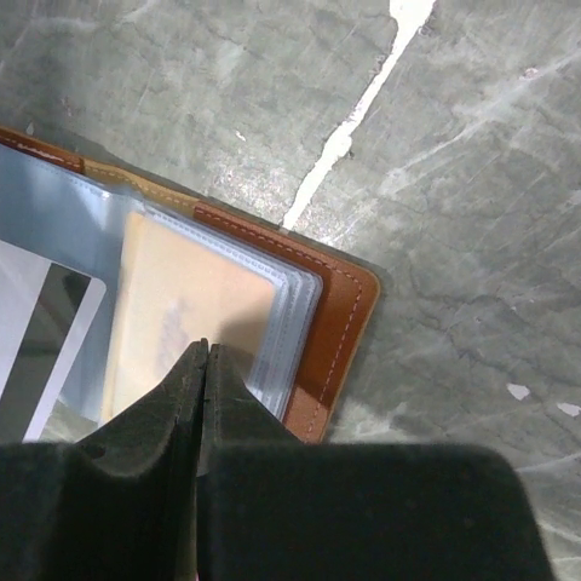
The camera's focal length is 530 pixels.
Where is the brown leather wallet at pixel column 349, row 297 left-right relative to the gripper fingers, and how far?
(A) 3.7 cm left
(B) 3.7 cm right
B
